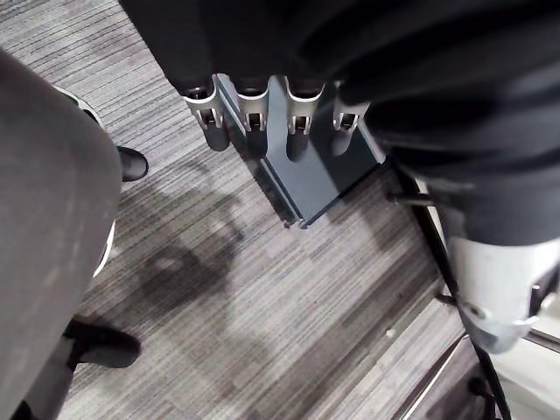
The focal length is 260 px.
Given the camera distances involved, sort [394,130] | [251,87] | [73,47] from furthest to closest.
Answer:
[73,47] > [251,87] > [394,130]

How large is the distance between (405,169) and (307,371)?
747mm

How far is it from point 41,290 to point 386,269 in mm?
777

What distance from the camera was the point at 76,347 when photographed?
1.486 feet

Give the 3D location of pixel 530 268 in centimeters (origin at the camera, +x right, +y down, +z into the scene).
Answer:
(7.2, 1.5, 7.9)

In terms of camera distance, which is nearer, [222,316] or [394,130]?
[394,130]

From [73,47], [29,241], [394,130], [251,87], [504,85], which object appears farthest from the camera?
[73,47]

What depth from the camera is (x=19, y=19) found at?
1.458 ft

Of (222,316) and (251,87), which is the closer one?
(251,87)

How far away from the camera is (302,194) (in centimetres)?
51.0

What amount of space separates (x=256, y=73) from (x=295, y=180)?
16.60 inches

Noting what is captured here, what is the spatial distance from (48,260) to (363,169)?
523 mm

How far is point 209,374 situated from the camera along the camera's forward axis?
609mm

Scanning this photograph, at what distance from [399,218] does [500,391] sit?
30.97 inches

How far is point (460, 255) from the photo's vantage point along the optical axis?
0.293ft

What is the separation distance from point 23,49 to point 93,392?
64.8 centimetres

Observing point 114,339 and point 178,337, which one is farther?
point 178,337

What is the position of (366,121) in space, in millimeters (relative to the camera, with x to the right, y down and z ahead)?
(26, -32, 88)

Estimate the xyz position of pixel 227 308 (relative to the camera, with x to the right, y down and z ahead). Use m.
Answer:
(-0.142, 0.210, 0.616)

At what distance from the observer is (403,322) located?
82.4 cm

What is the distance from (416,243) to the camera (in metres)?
0.82

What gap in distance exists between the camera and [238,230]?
616mm

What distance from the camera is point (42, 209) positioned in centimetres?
13.7
